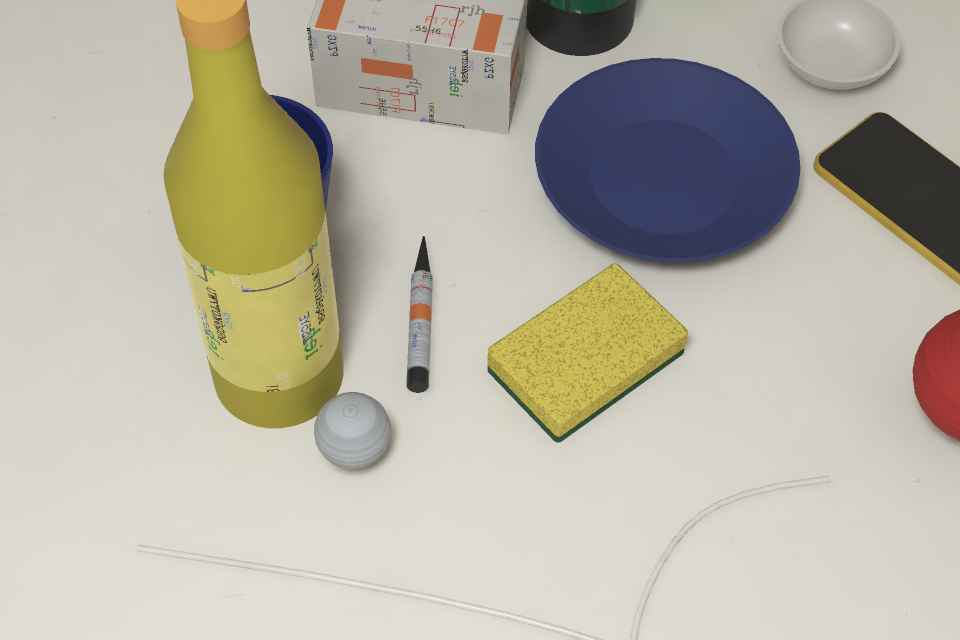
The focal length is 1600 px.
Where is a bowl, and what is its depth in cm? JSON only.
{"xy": [838, 42], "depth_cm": 108.3}
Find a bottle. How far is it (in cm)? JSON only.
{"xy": [252, 230], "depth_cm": 76.2}
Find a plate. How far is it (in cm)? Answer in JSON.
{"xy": [667, 160], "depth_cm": 102.3}
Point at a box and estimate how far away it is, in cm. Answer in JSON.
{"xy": [420, 59], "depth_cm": 99.6}
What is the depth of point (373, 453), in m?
0.877
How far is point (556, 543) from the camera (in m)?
0.875
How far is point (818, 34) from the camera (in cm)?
108.5
